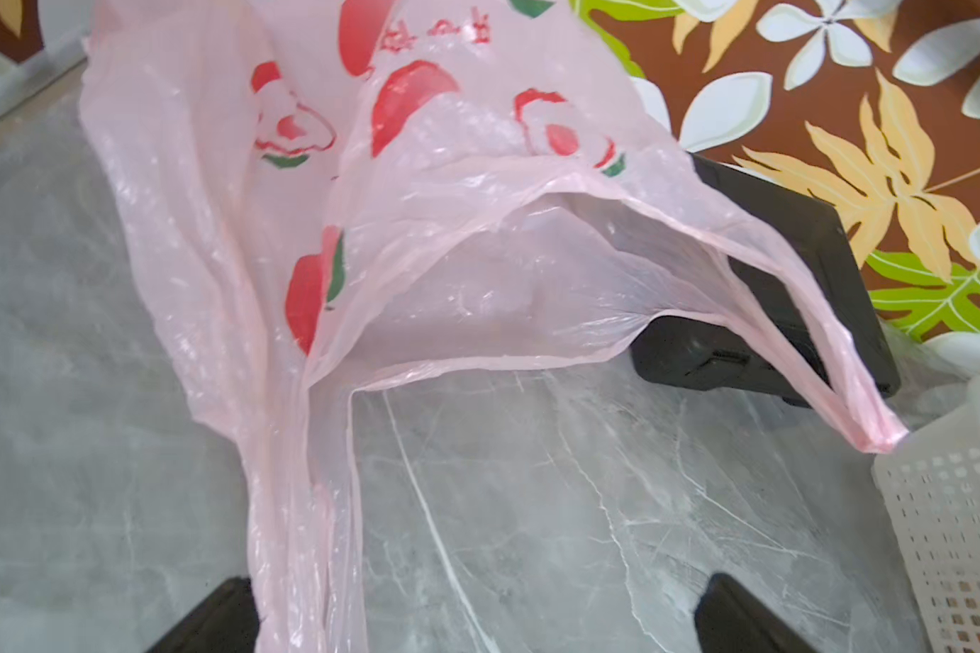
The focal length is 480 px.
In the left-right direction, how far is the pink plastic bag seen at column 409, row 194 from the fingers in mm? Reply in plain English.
From here, 27mm left.

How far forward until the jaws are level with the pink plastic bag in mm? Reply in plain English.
Something like 141mm.

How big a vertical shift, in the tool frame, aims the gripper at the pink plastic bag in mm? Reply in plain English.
I'd say 47mm up.

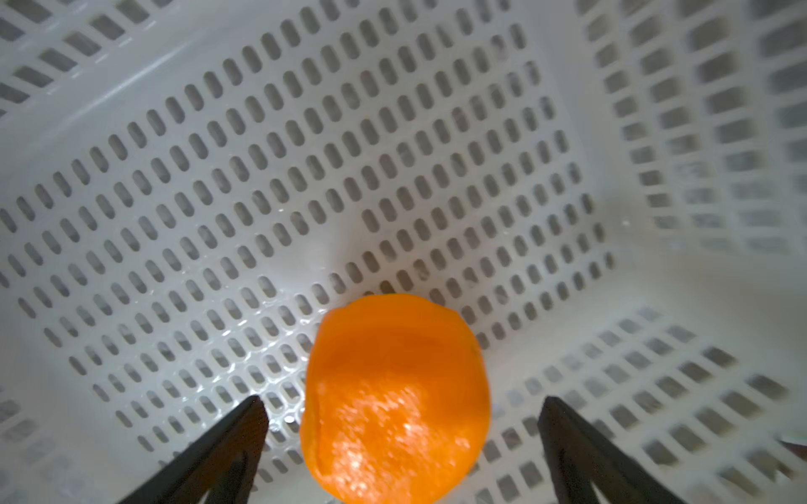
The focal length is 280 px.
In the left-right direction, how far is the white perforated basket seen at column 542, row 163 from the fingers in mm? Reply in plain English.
From here, 65mm right.

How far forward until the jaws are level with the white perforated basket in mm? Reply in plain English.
Something like 75mm.

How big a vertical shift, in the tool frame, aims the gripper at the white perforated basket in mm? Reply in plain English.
I'd say 63mm up.

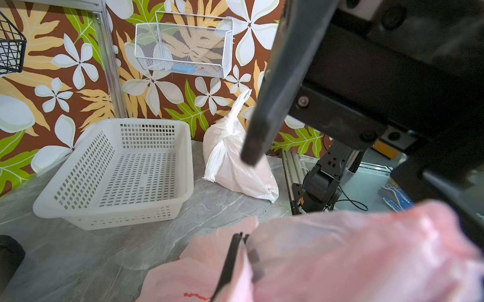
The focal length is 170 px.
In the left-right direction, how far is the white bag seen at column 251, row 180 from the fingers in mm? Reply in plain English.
From here, 30mm right.

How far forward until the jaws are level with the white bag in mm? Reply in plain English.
Something like 329mm.

